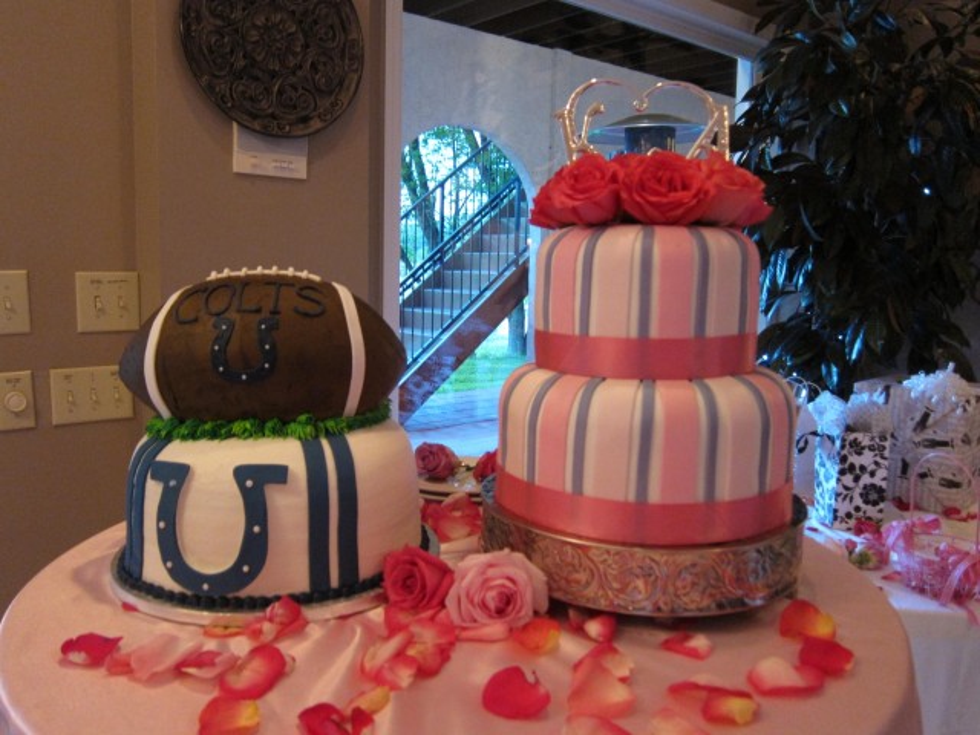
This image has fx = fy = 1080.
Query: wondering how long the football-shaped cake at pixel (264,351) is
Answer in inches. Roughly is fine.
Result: 11 inches
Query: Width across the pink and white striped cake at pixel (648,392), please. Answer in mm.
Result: 276 millimeters
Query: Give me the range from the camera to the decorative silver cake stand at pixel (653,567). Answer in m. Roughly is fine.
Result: 1.01 meters
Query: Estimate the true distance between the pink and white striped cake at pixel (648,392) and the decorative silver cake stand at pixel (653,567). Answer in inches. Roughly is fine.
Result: 6 inches
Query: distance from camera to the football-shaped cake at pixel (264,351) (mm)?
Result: 1026 millimeters
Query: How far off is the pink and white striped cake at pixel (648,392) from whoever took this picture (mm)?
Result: 1020 millimeters
